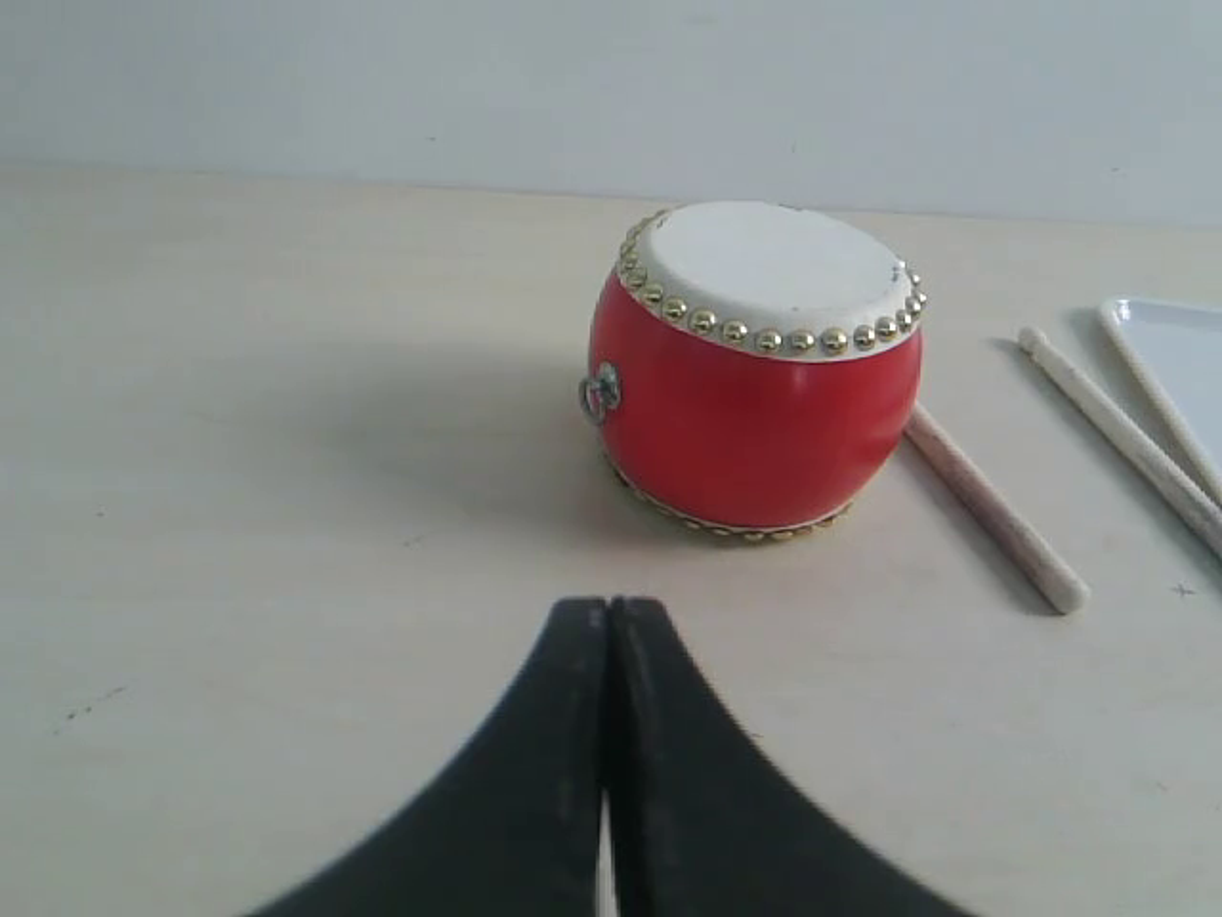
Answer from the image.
Operator: Of the red drum near (749, 390) and the white tray near (1169, 342), which lies nearer to the camera?
Robot: the red drum
Operator: Across, is the red drum near (749, 390) bigger than 30 centimeters? Answer yes or no.
Robot: no
Operator: What distance separates the white tray near (1169, 342) from the red drum near (749, 390)?
Robot: about 38.9 centimeters
